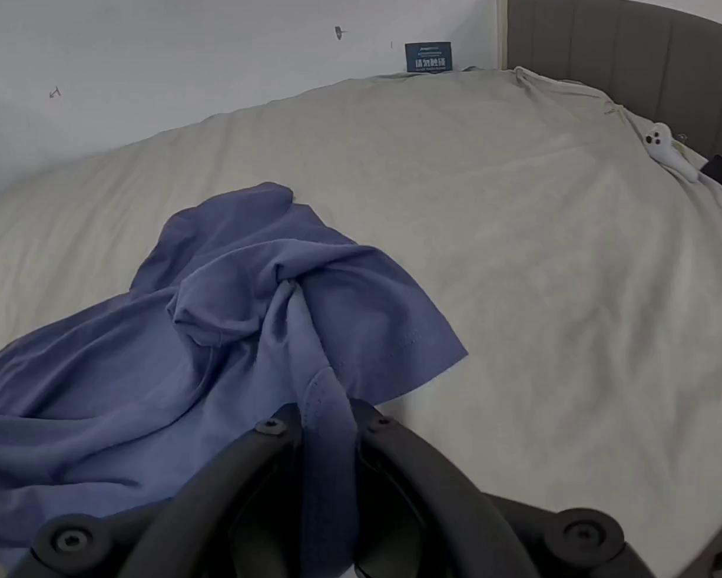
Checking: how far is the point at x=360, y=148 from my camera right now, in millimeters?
Approx. 491 mm.
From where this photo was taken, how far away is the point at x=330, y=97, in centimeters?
Approx. 77.2 cm.
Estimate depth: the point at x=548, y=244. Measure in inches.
Approx. 12.1 in.
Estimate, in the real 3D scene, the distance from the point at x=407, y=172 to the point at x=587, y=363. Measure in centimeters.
Approx. 31.6 cm.
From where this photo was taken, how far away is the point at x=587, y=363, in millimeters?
Approx. 214 mm.
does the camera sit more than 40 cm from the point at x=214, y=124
Yes.
